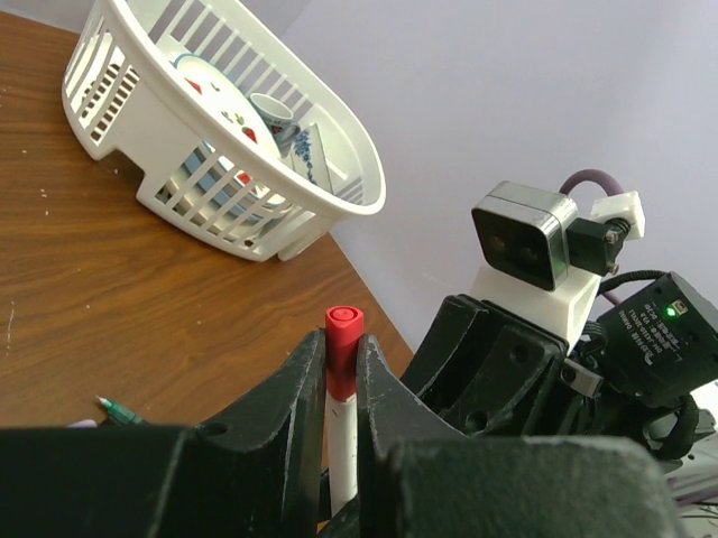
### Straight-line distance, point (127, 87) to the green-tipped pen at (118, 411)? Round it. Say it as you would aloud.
twelve inches

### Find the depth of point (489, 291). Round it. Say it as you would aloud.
nine inches

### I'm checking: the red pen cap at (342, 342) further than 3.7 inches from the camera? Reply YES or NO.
YES

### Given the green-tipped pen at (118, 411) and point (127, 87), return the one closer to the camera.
the green-tipped pen at (118, 411)

